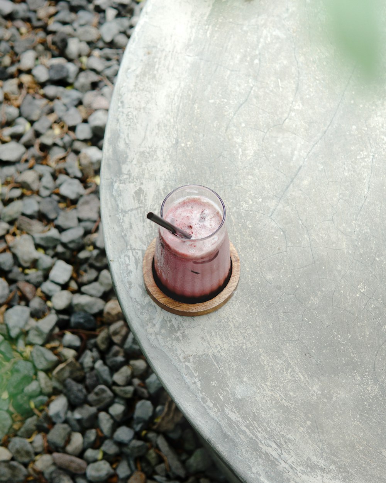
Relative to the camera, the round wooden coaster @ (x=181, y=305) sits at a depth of 82 cm.
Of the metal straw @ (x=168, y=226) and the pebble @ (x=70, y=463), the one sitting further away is the pebble.
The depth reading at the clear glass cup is 78 cm.
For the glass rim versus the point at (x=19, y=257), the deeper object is the point at (x=19, y=257).
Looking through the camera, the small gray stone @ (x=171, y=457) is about 115 cm away.
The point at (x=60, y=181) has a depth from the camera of 144 cm.
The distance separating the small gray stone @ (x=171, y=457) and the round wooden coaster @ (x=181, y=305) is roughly 42 cm.
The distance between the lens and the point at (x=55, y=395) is 124 cm.
